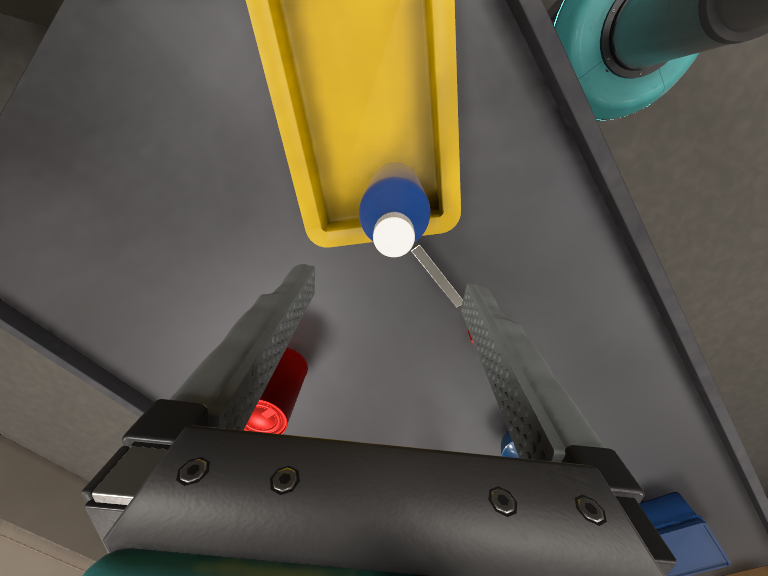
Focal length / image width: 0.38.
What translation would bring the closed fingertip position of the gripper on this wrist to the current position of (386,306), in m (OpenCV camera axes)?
(0.001, 0.032, 0.375)

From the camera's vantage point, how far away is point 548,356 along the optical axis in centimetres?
57.9

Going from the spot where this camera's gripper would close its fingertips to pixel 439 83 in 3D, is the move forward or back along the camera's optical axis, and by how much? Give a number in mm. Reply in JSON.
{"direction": "forward", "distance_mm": 184}

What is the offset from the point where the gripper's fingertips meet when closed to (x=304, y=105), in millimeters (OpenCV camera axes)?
(-107, -239, 236)

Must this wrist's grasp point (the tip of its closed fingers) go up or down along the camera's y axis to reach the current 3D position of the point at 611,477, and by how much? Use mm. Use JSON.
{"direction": "down", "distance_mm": 42}

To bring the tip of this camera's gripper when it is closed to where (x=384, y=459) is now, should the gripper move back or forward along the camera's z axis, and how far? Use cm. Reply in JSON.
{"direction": "back", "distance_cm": 11.1}

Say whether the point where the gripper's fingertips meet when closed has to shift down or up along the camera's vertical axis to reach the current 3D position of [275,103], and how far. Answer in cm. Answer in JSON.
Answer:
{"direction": "up", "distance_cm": 21.9}

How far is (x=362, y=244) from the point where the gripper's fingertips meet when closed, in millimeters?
335

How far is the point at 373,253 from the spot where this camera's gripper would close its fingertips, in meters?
0.337

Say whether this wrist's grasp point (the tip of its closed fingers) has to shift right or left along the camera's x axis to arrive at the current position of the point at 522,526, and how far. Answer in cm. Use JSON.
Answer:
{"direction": "right", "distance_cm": 1.9}

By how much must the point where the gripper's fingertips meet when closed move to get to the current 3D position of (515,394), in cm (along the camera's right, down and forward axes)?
(3.8, 3.3, -7.1)

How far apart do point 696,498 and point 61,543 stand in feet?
10.970

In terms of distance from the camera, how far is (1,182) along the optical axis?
470mm

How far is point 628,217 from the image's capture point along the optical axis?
431 mm

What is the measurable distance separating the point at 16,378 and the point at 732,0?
3.188 meters

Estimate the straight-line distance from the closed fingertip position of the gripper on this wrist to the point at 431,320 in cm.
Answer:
39.7

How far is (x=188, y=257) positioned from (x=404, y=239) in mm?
442

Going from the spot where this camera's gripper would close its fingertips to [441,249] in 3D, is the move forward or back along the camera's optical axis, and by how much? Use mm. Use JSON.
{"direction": "forward", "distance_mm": 324}

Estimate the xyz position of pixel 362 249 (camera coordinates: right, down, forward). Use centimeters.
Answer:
(-3.5, -6.2, 49.7)

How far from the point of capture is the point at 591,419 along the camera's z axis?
648 millimetres
